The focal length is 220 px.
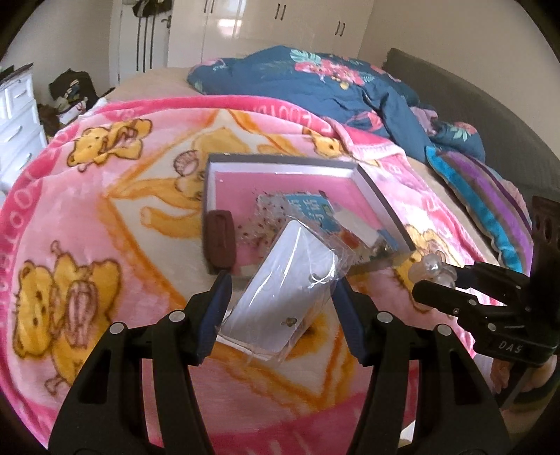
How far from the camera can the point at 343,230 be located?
1.042 feet

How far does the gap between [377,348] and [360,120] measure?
0.743 meters

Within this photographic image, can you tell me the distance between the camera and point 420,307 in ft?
0.847

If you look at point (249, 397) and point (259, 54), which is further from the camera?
point (259, 54)

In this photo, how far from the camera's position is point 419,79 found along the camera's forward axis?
126.6 centimetres

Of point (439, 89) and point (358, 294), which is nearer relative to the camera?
point (358, 294)

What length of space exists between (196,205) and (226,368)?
0.740ft

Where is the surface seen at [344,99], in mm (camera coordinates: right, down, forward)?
(198, -377, 562)

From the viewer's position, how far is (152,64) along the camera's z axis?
196.2 centimetres

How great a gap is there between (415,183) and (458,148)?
44.5cm

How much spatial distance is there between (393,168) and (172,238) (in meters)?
0.573

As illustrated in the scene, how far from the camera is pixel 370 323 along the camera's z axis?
73 millimetres

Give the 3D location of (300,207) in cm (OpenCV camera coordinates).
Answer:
(3.2, -2.5, 34.1)

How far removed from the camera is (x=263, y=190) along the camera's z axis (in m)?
0.356

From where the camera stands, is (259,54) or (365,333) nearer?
(365,333)

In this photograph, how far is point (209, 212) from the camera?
0.278 meters

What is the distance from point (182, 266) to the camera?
0.772 feet
